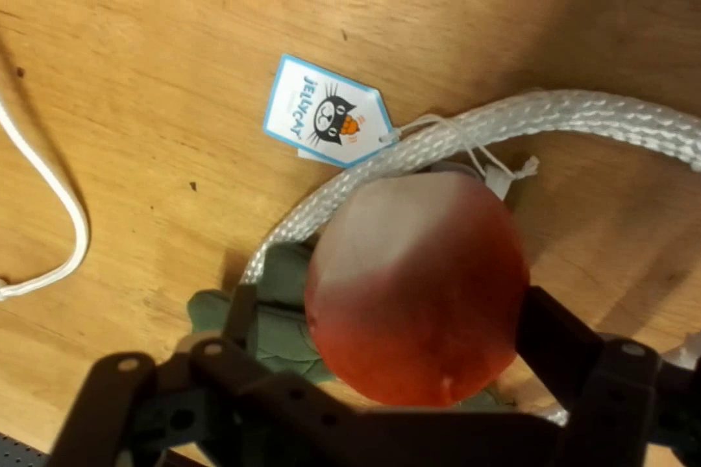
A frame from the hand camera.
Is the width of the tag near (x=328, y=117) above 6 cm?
no
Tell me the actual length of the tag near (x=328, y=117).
about 2.0 in
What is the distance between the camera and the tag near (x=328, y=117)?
about 7.4 in
